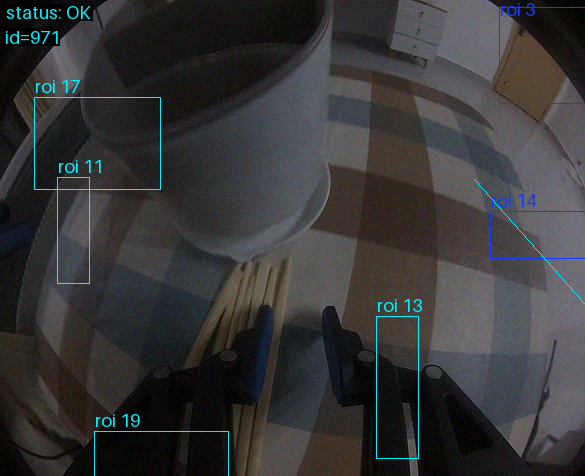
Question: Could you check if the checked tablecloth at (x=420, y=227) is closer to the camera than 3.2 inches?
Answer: no

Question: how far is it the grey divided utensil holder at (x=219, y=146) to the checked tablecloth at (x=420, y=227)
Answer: I'd say 5.8 inches.

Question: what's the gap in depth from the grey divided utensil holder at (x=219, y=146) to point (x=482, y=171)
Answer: 4.6 inches.

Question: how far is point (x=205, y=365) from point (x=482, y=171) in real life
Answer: Close to 11.5 inches.

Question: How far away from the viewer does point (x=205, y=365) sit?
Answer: Roughly 2.8 inches from the viewpoint.

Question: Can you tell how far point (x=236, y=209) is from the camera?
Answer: I'd estimate 3.7 inches.

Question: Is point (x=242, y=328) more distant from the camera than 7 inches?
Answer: no

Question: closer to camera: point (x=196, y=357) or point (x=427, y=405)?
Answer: Point (x=427, y=405) is closer to the camera.

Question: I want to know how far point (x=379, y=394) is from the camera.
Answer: It's about 2.3 inches away.

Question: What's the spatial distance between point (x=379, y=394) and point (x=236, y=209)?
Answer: Looks like 3.6 inches.

